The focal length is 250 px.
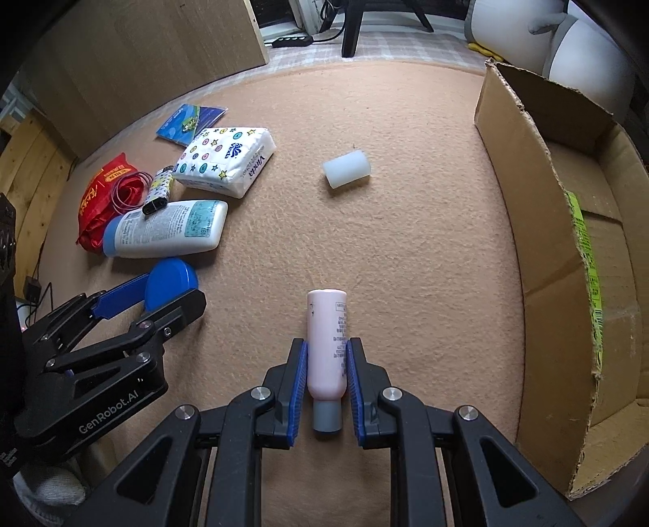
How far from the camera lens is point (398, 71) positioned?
18.4 centimetres

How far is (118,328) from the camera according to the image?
0.17 m

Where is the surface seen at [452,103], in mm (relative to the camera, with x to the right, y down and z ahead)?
(113, -160, 161)

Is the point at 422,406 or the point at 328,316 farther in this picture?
the point at 328,316

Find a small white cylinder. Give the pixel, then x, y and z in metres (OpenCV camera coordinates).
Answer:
(345,167), at (0.012, -0.071, 0.146)

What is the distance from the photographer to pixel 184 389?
0.467ft

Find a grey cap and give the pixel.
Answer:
(327, 415)

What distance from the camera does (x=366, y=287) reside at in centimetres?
13.7

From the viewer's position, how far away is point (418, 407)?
0.228ft

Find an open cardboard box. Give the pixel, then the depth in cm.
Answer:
[527, 227], 10.7 cm

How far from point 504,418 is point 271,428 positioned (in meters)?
0.13

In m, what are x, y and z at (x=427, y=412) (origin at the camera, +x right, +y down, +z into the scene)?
(0.035, 0.045, 0.072)

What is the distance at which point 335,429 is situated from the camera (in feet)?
0.35

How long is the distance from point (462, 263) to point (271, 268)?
0.375 feet

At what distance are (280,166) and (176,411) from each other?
169mm

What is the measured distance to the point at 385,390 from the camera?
78mm

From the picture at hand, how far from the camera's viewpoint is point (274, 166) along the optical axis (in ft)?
0.57

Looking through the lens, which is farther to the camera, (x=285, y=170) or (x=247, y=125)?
(x=247, y=125)

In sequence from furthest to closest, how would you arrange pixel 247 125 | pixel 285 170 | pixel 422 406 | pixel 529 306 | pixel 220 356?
pixel 247 125 > pixel 285 170 > pixel 220 356 > pixel 529 306 > pixel 422 406

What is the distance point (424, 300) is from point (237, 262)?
118 mm
